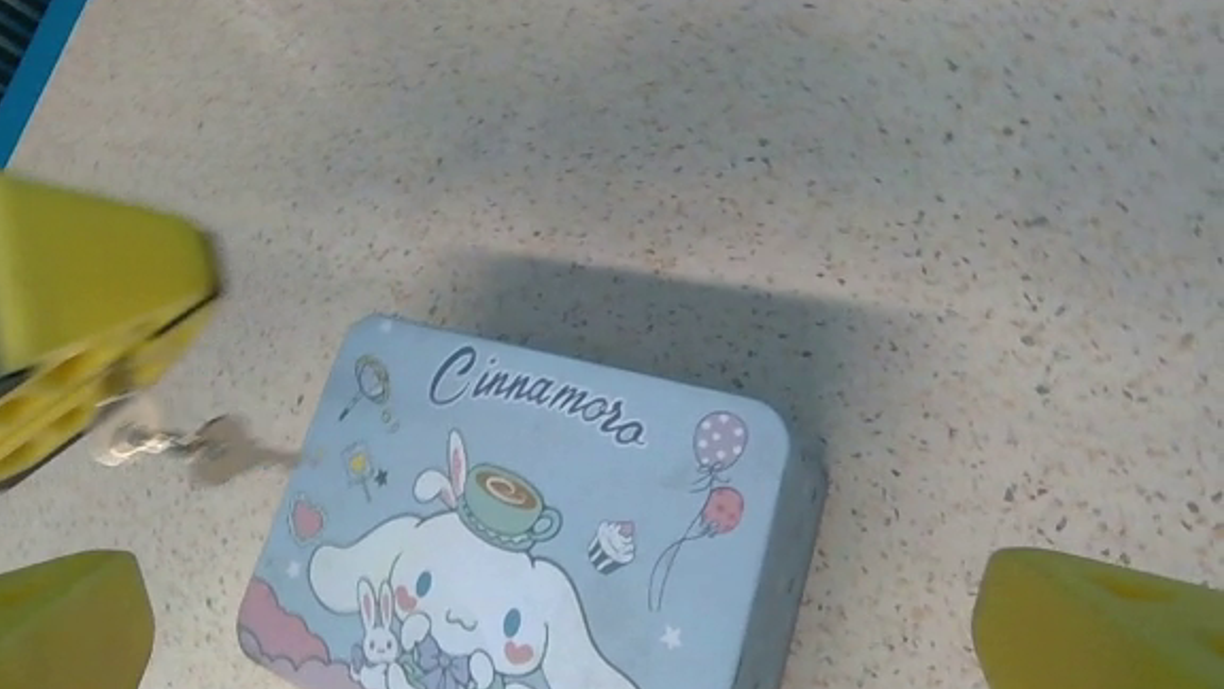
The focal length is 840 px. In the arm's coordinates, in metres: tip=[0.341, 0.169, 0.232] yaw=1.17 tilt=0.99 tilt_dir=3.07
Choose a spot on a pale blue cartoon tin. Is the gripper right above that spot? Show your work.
Pale blue cartoon tin: pixel (532, 566)
Spot straight below the gripper: (852, 651)
Error right in the picture ≈ -0.080 m
Error up in the picture ≈ 0.024 m
Picture right, in the arm's axes = (cos(yaw), sin(yaw)) = (cos(1.17), sin(1.17)) = (0.390, 0.921)
Picture up, in the arm's axes = (-sin(yaw), cos(yaw)) = (-0.921, 0.390)
Move = error right * picture right + error up * picture up = -0.080 * (0.390, 0.921) + 0.024 * (-0.921, 0.390) = (-0.053, -0.064) m
Goal = tip + move = (0.341, 0.169) + (-0.053, -0.064) = (0.288, 0.105) m
Length of the move = sqrt((-0.053)^2 + (-0.064)^2) = 0.083 m
Lined up (within 0.02 m)? 0.083 >= 0.02, so no
